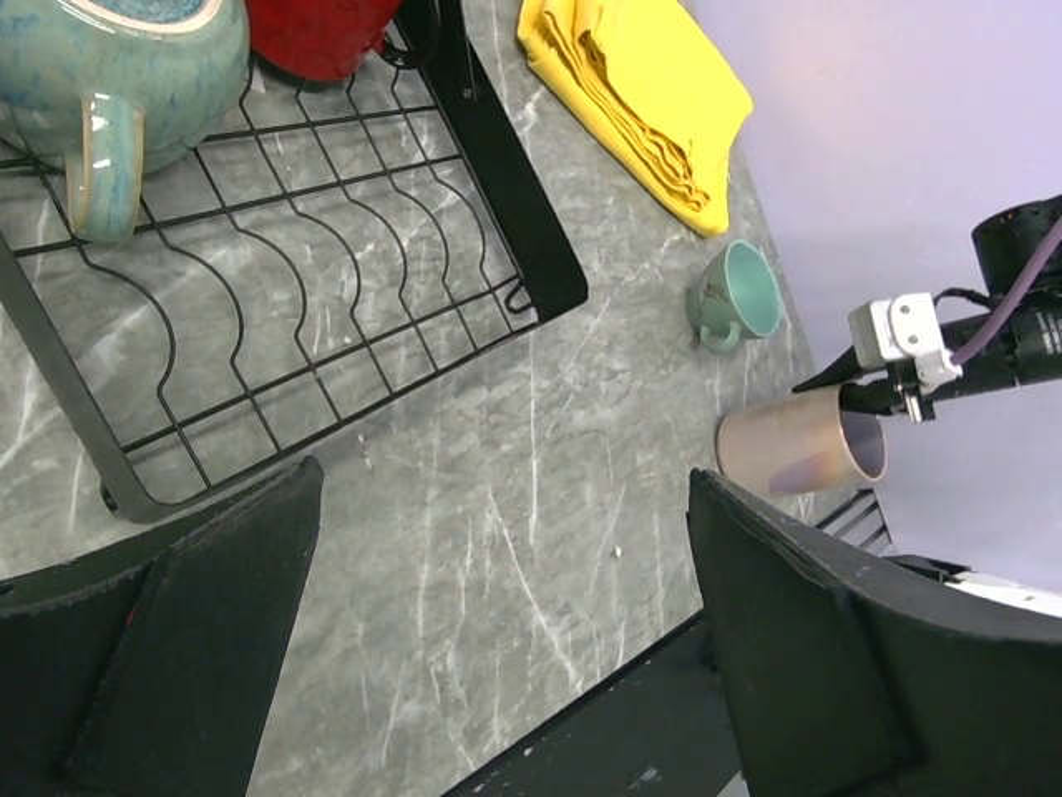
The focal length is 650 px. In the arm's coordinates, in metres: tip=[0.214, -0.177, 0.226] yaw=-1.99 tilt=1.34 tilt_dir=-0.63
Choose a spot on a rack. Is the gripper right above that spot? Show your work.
Rack: at (359, 236)
Spot straight below the gripper: (217, 565)
Error right in the picture ≈ 0.046 m
Error up in the picture ≈ 0.200 m
Picture right, in the arm's axes = (cos(yaw), sin(yaw)) = (cos(-1.99), sin(-1.99)) = (-0.407, -0.913)
Picture up, in the arm's axes = (-sin(yaw), cos(yaw)) = (0.913, -0.407)
Move = error right · picture right + error up · picture up = 0.046 · (-0.407, -0.913) + 0.200 · (0.913, -0.407) = (0.164, -0.123) m
Goal = tip + move = (0.214, -0.177) + (0.164, -0.123) = (0.378, -0.300) m
Length of the move = √(0.164² + (-0.123)²) = 0.205 m
Lined up (within 0.02 m)? 0.205 ≥ 0.02, so no
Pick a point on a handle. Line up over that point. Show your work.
Handle: at (105, 173)
Spot straight below the gripper: (217, 565)
Error right in the picture ≈ -0.086 m
Error up in the picture ≈ 0.122 m
Picture right, in the arm's axes = (cos(yaw), sin(yaw)) = (cos(-1.99), sin(-1.99)) = (-0.407, -0.913)
Picture up, in the arm's axes = (-sin(yaw), cos(yaw)) = (0.913, -0.407)
Move = error right · picture right + error up · picture up = -0.086 · (-0.407, -0.913) + 0.122 · (0.913, -0.407) = (0.146, 0.029) m
Goal = tip + move = (0.214, -0.177) + (0.146, 0.029) = (0.360, -0.148) m
Length of the move = √(0.146² + 0.029²) = 0.149 m
Lined up before moving (within 0.02 m)? 0.149 ≥ 0.02, so no
